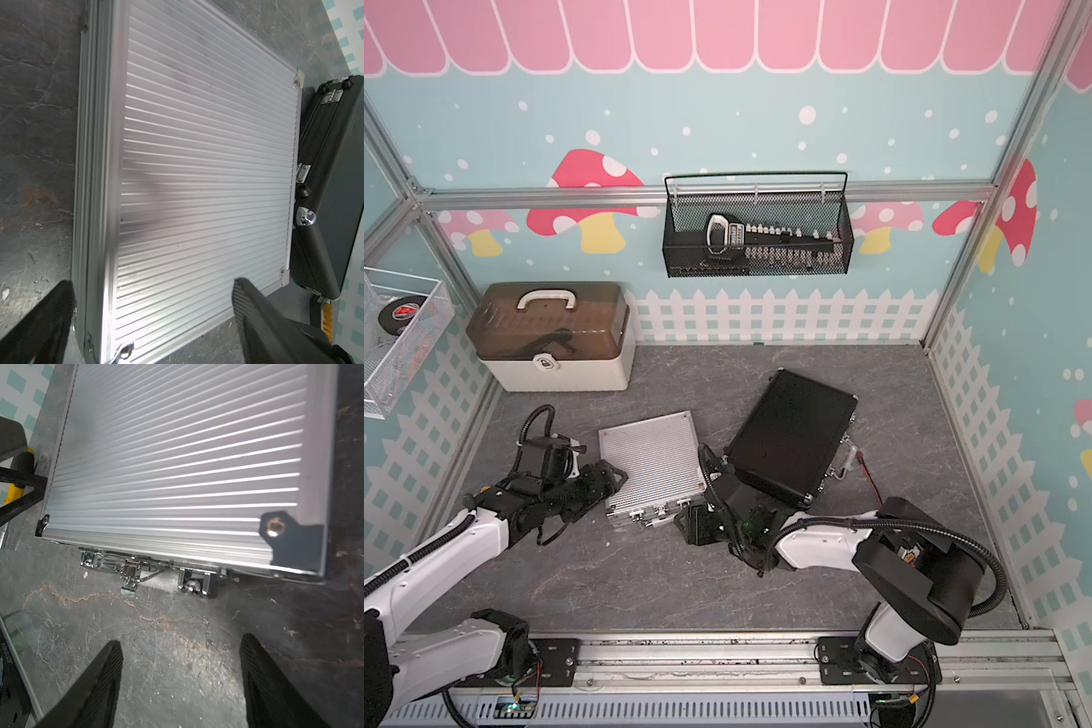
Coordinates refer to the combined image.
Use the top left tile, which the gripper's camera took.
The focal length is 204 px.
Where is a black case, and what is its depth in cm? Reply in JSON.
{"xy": [337, 189], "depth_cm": 27.4}
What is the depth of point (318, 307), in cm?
41.7
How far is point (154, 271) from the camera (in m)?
0.112
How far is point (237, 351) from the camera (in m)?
0.278
